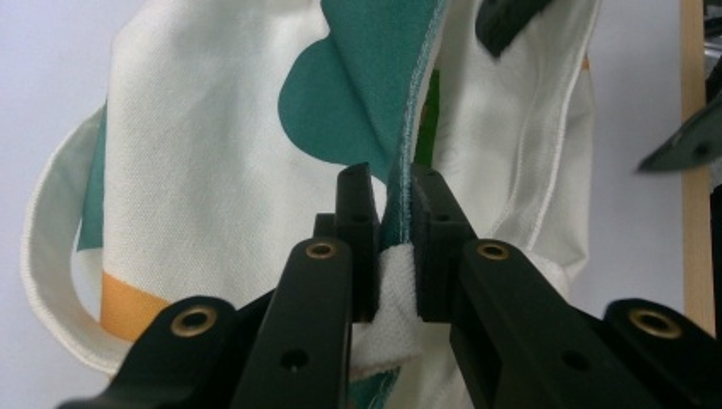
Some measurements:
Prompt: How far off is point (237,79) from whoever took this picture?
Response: About 7.0 inches

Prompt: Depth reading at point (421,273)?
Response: About 3.4 inches

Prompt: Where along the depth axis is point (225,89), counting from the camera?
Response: About 6.7 inches

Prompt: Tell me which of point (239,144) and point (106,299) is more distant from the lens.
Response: Point (239,144)

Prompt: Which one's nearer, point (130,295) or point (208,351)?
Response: Point (208,351)

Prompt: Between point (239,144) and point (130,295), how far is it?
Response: About 3.1 inches

